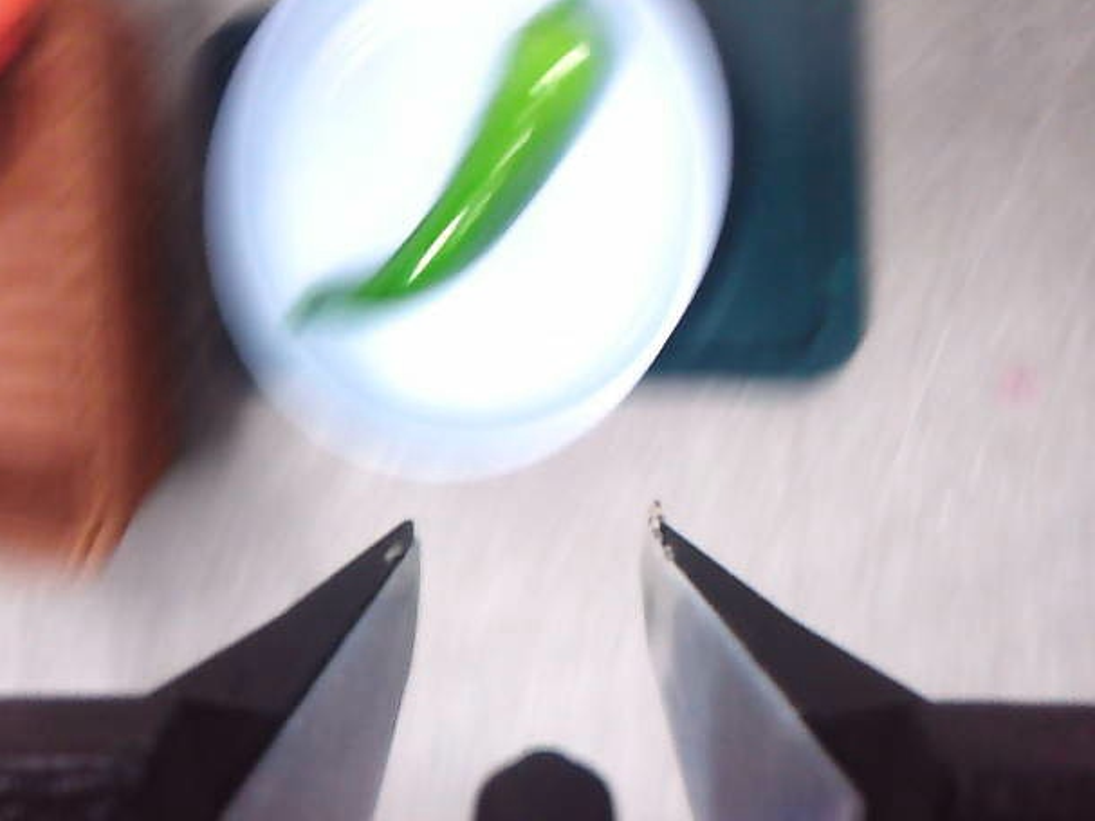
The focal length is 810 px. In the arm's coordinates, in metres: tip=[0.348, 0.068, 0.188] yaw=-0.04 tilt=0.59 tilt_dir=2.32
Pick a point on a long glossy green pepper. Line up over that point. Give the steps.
Long glossy green pepper: at (556, 73)
Spot straight below the gripper: (745, 488)
Error right in the image ≈ -0.049 m
Error up in the image ≈ 0.132 m
Image right, in the arm's axes = (cos(yaw), sin(yaw)) = (cos(-0.04), sin(-0.04)) = (0.999, -0.040)
Image up, in the arm's axes = (-sin(yaw), cos(yaw)) = (0.040, 0.999)
Move = error right · image right + error up · image up = -0.049 · (0.999, -0.040) + 0.132 · (0.040, 0.999) = (-0.044, 0.134) m
Target = tip + move = (0.348, 0.068) + (-0.044, 0.134) = (0.304, 0.202) m
Length of the move = √((-0.044)² + 0.134²) = 0.141 m
Lined up already (within 0.02 m)? 0.141 ≥ 0.02, so no
